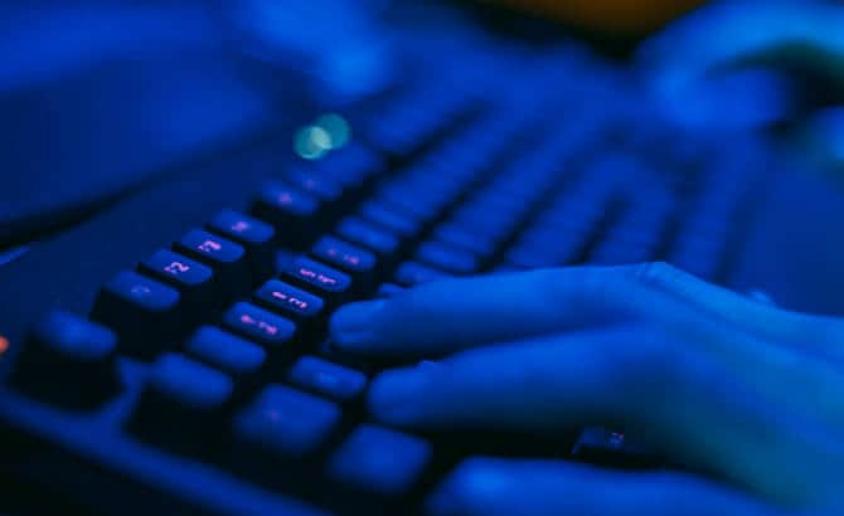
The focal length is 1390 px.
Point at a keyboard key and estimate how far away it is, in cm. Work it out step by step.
Position in the image: (287, 422)
Endpoints: (234, 424), (339, 420)
Apparent size = √((339 − 234)² + (424 − 420)²) = 105 px
True size ≈ 1.8 cm
Depth = focal length × true size / apparent size = 1390 × 1.8 / 105 = 23.8 cm
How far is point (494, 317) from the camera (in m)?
0.271
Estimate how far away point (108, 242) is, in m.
0.290
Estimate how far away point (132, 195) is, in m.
0.312
